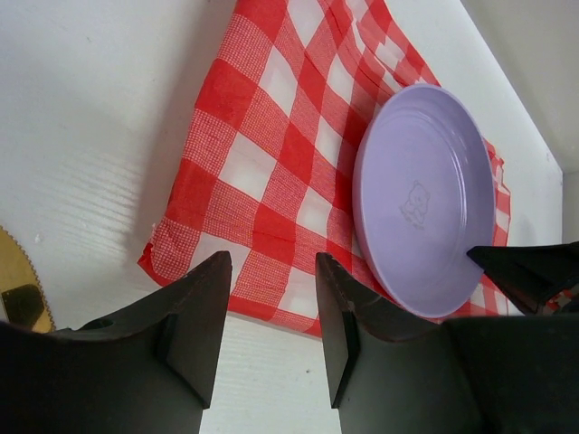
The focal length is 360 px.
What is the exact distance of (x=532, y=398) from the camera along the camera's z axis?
3.0 centimetres

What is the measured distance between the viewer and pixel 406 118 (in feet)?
1.058

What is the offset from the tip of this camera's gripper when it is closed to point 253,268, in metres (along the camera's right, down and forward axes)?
(-0.015, 0.009, 0.043)

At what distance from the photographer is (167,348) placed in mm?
73

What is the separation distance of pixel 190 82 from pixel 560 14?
0.534 metres

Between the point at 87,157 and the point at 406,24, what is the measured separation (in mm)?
344

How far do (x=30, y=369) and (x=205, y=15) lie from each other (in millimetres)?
225

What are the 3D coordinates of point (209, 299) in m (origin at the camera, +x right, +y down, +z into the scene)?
(-0.026, 0.024, 0.110)

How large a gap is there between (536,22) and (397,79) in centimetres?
32.4

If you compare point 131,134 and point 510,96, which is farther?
point 510,96

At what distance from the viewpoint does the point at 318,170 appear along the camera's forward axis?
9.47 inches

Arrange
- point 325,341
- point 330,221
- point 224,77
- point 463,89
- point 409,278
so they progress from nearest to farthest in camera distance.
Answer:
point 325,341 < point 224,77 < point 330,221 < point 409,278 < point 463,89

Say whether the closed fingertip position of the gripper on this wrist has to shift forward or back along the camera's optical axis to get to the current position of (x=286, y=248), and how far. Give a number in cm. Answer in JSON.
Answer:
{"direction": "forward", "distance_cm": 6.2}

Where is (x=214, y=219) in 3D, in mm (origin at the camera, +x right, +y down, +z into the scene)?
(-38, -1, 176)

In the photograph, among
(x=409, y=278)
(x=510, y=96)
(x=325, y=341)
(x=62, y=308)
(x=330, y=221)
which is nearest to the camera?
(x=325, y=341)

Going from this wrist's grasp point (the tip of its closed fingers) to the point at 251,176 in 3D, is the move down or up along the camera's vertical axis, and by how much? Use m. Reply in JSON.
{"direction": "up", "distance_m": 0.041}

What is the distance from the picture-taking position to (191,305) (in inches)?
3.58

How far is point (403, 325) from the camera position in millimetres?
74

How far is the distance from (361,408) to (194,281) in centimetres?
6.0

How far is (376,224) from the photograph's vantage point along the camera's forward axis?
0.942ft

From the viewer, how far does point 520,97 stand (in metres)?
0.608

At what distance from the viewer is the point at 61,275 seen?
0.154m

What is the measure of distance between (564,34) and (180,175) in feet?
1.958

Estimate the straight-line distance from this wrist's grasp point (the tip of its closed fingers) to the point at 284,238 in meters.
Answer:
0.063

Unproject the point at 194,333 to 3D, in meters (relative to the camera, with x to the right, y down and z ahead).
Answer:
(-0.026, 0.029, 0.093)

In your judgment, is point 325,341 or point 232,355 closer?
point 325,341
